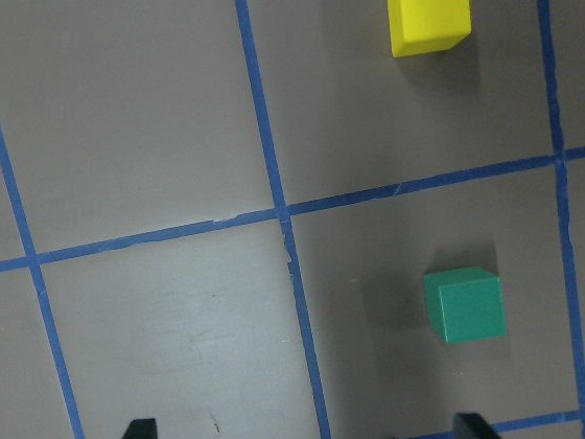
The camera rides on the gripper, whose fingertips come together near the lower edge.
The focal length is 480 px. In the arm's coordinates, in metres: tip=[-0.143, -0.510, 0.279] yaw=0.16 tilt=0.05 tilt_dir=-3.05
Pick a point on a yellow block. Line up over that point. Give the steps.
Yellow block: at (422, 25)
Going straight down, the gripper lands at: (296, 281)
Gap right in the image ≈ 0.094 m
Gap up in the image ≈ 0.200 m
Image right, in the arm's axes = (cos(yaw), sin(yaw)) = (cos(0.16), sin(0.16)) = (0.987, 0.159)
Image up, in the arm's axes = (-sin(yaw), cos(yaw)) = (-0.159, 0.987)
Move = gap right · image right + gap up · image up = 0.094 · (0.987, 0.159) + 0.200 · (-0.159, 0.987) = (0.061, 0.212) m
Target = tip + move = (-0.143, -0.510) + (0.061, 0.212) = (-0.082, -0.298) m
Distance to move = √(0.061² + 0.212²) = 0.221 m
Already lined up (within 0.02 m)? 0.221 ≥ 0.02, so no
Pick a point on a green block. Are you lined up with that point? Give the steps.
Green block: at (464, 297)
Going straight down, the gripper lands at: (296, 281)
Gap right in the image ≈ 0.133 m
Gap up in the image ≈ -0.006 m
Image right, in the arm's axes = (cos(yaw), sin(yaw)) = (cos(0.16), sin(0.16)) = (0.987, 0.159)
Image up, in the arm's axes = (-sin(yaw), cos(yaw)) = (-0.159, 0.987)
Move = gap right · image right + gap up · image up = 0.133 · (0.987, 0.159) + (-0.006) · (-0.159, 0.987) = (0.132, 0.015) m
Target = tip + move = (-0.143, -0.510) + (0.132, 0.015) = (-0.011, -0.495) m
Distance to move = √(0.132² + 0.015²) = 0.133 m
Lined up (within 0.02 m)? 0.133 ≥ 0.02, so no
